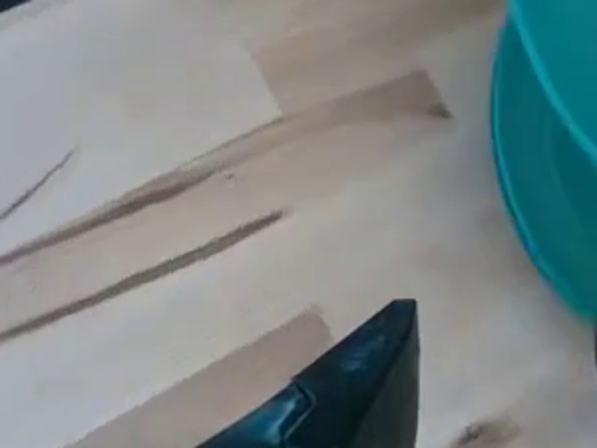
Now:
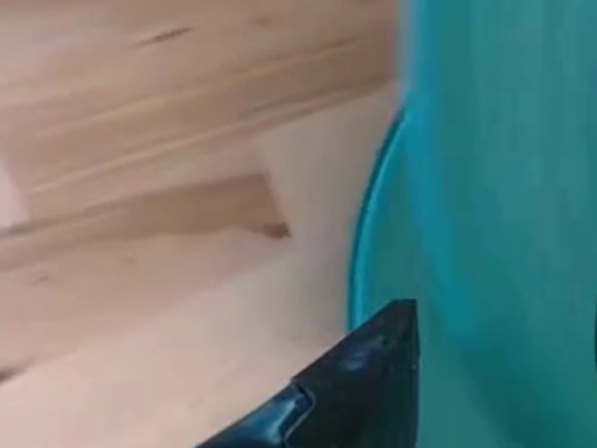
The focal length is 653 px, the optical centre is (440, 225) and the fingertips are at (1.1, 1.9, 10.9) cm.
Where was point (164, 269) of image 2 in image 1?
[369, 143]
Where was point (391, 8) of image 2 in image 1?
out of view
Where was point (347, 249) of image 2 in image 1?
[486, 122]
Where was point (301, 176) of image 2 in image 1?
[450, 73]
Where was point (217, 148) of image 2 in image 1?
[391, 60]
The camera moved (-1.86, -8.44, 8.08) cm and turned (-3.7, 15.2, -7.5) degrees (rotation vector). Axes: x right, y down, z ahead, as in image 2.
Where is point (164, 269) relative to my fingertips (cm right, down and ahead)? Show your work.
Same point in image 1: (369, 143)
Lens distortion: small
Corrected for the turn = (369, 143) rotated by (3.7, -15.2, 7.5) degrees = (198, 72)
Parallax in y = 72 − 269 = -197 px
Pixels from centre = 72 − 225 = -153 px
Depth = (focal length × move down − pixels from centre × move ahead) ÷ parallax = (653 × (-8.44) − (-153) × 8.08) ÷ (-197) = (-5511.32 − (-1236.24)) ÷ (-197) = -4275.08 ÷ (-197) = 21.7 cm
Right of the camera = (x − centre x) × depth ÷ focal length = (164 − 440) × 21.7 ÷ 653 = -9.2 cm
Down from the camera = (y − centre y) × depth ÷ focal length = (269 − 225) × 21.7 ÷ 653 = 1.5 cm
From the fingertips = (right, down, depth) − fingertips = (-9.2, 1.5, 21.7) − (1.1, 1.9, 10.9) = (-10.3, -0.4, 10.8) cm
Between the fingers? no
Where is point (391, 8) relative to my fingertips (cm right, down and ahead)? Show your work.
Same point in image 1: out of view, so can't triangulate
Depth ≈ 24.5 cm
Right of the camera = (x − centre x) × depth ÷ focal length = (391 − 440) × 24.5 ÷ 653 = -1.8 cm
Down from the camera = (y − centre y) × depth ÷ focal length = (8 − 225) × 24.5 ÷ 653 = -8.1 cm
From the fingertips = (right, down, depth) − fingertips = (-1.8, -8.1, 24.5) − (1.1, 1.9, 10.9) = (-2.9, -10.0, 13.6) cm
Between the fingers? no
